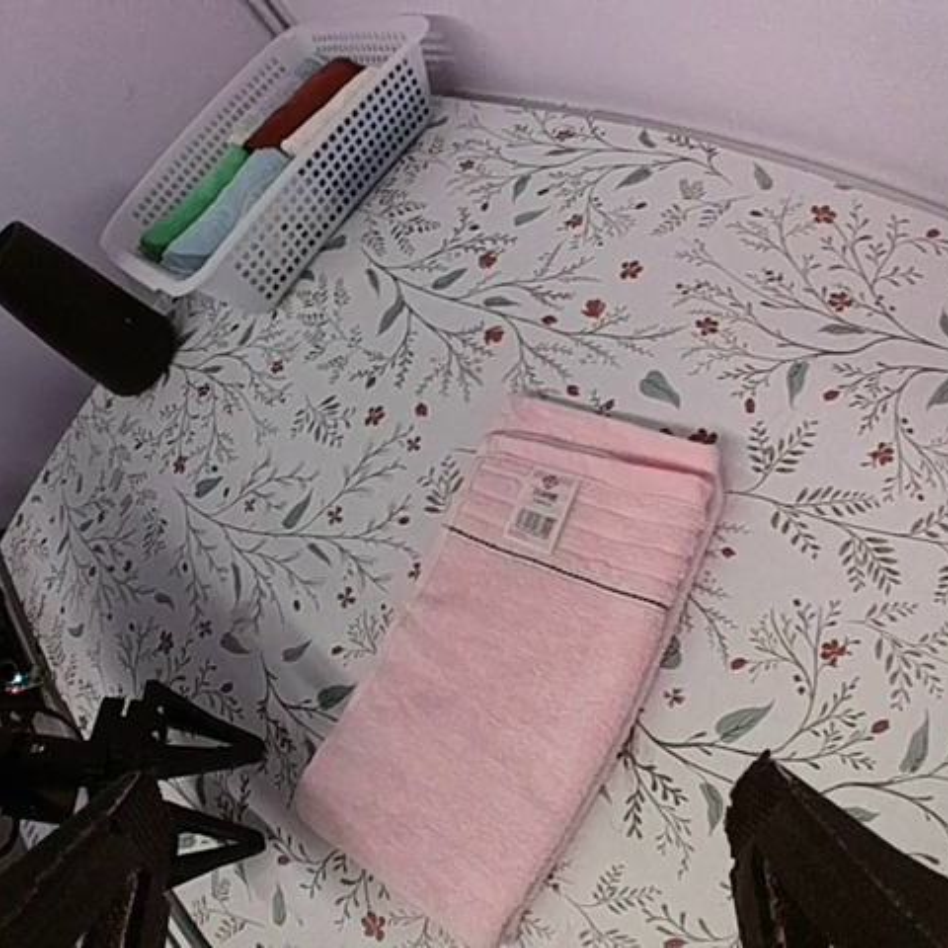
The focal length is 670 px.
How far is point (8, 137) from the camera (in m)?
0.559
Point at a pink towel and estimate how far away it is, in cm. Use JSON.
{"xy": [467, 759], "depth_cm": 34.7}
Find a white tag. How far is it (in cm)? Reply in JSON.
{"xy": [542, 512], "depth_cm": 38.8}
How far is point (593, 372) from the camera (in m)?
0.424
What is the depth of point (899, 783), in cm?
25.3
